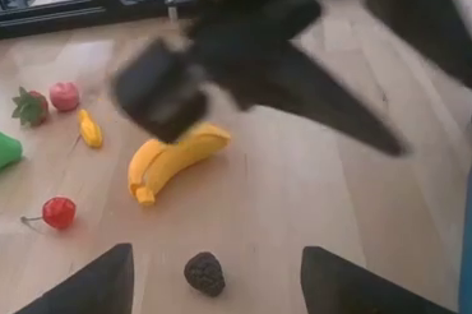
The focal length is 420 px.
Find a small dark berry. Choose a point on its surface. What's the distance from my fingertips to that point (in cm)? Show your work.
Where the fingertips would meet: pixel (217, 277), depth: about 10.9 cm
Small dark berry: pixel (202, 269), depth: about 25.7 cm
Forward = object depth - fingertip depth = 25.7 - 10.9 = 14.8 cm
Right of the fingertips: about 0.5 cm
Down from the fingertips: about 2.1 cm
Straight-line distance = sqrt(forward^2 + right^2 + down^2) = sqrt(14.8^2 + 0.5^2 + 2.1^2) = 15.0 cm
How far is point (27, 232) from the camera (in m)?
0.335
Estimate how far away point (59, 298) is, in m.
0.073
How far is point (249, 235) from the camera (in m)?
0.294
